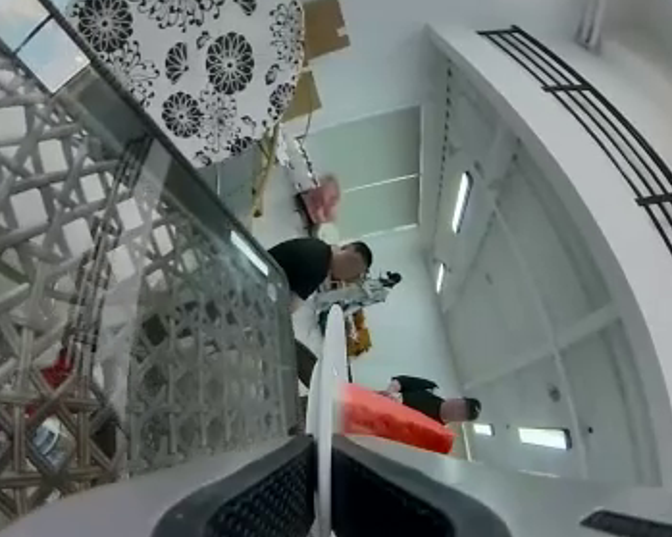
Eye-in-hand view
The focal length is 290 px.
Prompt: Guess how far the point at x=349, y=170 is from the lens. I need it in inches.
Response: 202.1

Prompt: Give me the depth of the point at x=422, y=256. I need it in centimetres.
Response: 667.4

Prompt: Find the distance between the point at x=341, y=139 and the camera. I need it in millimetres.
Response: 4523

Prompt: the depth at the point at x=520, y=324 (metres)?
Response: 3.270

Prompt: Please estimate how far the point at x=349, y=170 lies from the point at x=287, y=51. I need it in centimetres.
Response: 489.6

